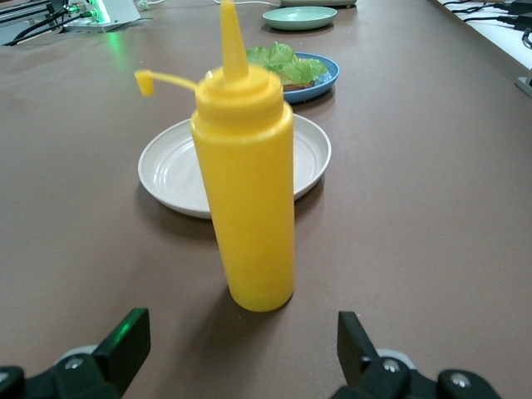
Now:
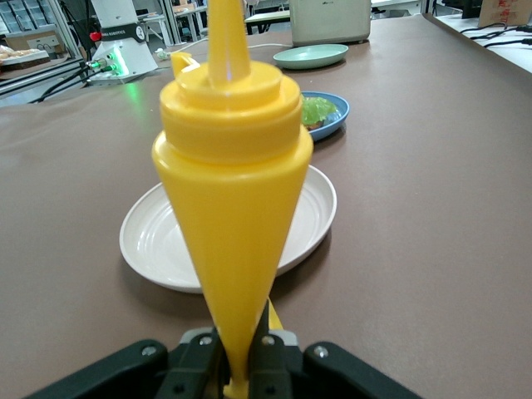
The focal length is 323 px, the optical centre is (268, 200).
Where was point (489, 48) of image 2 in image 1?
[467, 23]
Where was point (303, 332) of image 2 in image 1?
[304, 249]
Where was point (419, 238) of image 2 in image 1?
[397, 182]
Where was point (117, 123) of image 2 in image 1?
[107, 73]
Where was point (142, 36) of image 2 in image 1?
out of view
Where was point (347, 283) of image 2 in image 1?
[338, 215]
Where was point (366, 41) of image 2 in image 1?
[353, 7]
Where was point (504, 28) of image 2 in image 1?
[483, 4]
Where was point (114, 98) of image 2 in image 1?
[98, 47]
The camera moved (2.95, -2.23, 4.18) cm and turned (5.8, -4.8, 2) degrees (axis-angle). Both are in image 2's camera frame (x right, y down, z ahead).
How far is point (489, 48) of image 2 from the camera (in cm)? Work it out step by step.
Same point in image 1: (467, 23)
Lens distortion: small
Without the rotation = (467, 23) rotated by (-5.8, 4.8, -2) degrees = (489, 48)
Disparity in x = 489 − 489 = 0 px, too small to triangulate
Depth by eye ≈ 74.9 cm
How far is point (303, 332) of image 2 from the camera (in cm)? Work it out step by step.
Same point in image 1: (304, 249)
Lens distortion: small
Without the rotation = (304, 249) rotated by (-5.8, 4.8, -2) degrees = (335, 282)
Disparity in y = 282 − 332 = -50 px
Pixels from centre = 282 − 200 = 82 px
Depth = (focal length × move down − pixels from centre × move ahead) ÷ disparity = (323 × (-2.23) − 82 × 4.18) ÷ (-50) = (-720.29 − 342.76) ÷ (-50) = -1063.05 ÷ (-50) = 21.3 cm
